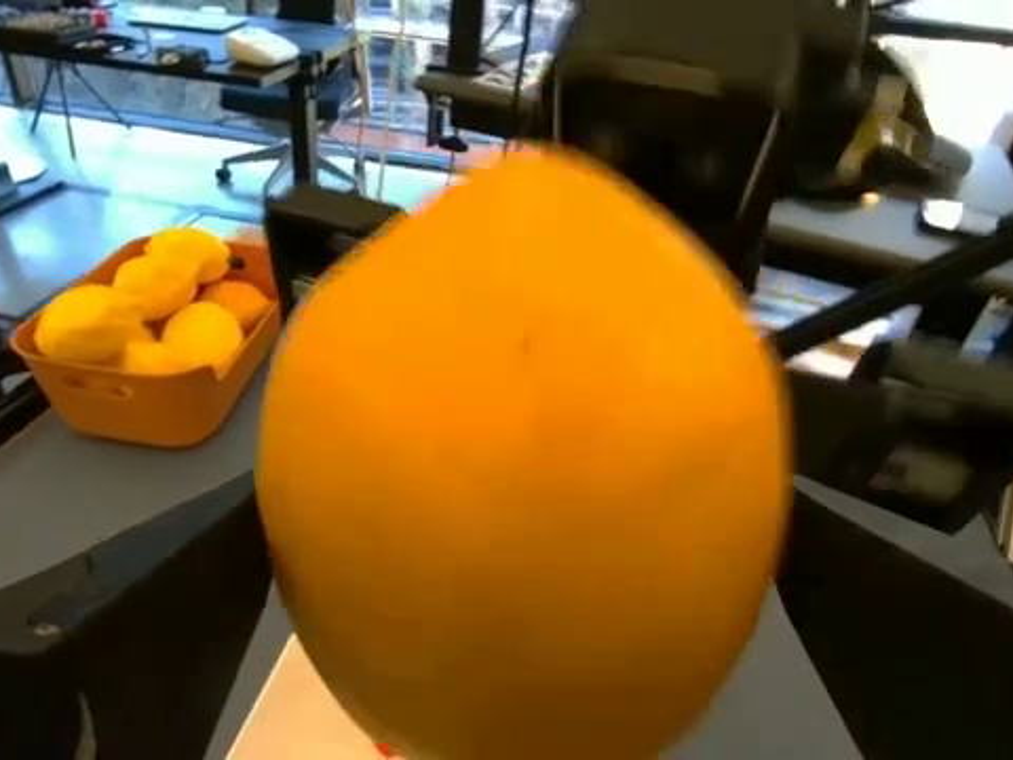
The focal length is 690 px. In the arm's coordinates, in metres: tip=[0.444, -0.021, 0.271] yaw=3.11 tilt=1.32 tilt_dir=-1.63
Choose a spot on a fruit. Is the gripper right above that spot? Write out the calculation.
Fruit: pixel (524, 457)
Spot straight below the gripper: (525, 507)
Error right in the picture ≈ -0.006 m
Error up in the picture ≈ -0.026 m (as if seen from straight overhead; perspective puts the point's pixel above the landing spot)
Picture right, in the arm's axes = (cos(yaw), sin(yaw)) = (cos(3.11), sin(3.11)) = (-1.000, 0.032)
Picture up, in the arm's axes = (-sin(yaw), cos(yaw)) = (-0.032, -1.000)
Move = error right · picture right + error up · picture up = -0.006 · (-1.000, 0.032) + (-0.026) · (-0.032, -1.000) = (0.007, 0.026) m
New position = tip + move = (0.444, -0.021) + (0.007, 0.026) = (0.451, 0.005) m
Length of the move = √(0.007² + 0.026²) = 0.027 m
Lined up (within 0.02 m)? 0.027 ≥ 0.02, so no
